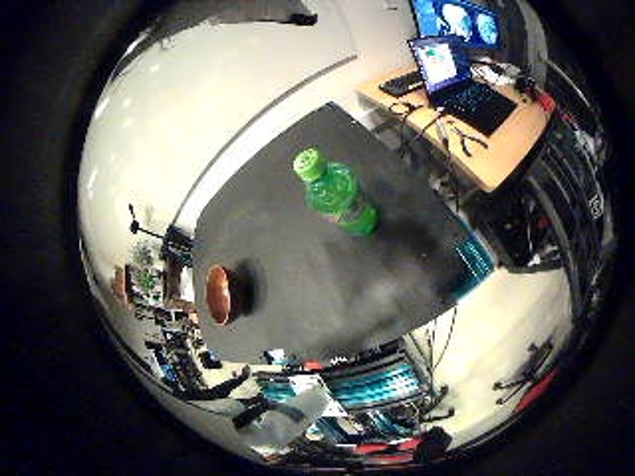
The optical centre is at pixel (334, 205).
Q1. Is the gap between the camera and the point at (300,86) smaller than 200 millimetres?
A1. No.

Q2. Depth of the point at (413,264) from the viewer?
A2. 260 millimetres.

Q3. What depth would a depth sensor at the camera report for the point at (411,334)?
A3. 709 millimetres.

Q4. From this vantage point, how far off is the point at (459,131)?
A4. 350 millimetres.

